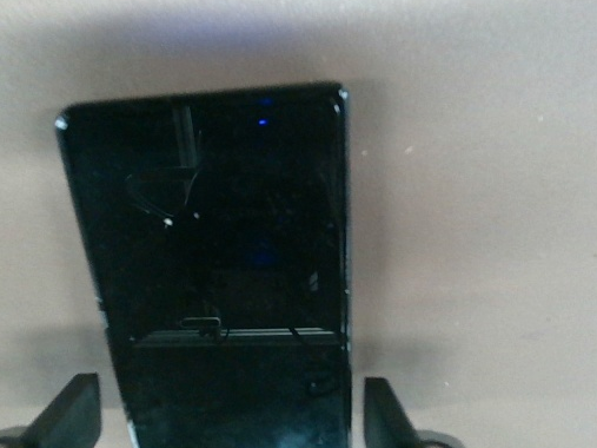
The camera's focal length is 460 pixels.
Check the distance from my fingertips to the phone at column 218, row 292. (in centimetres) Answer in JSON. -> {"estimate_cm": 5.7}
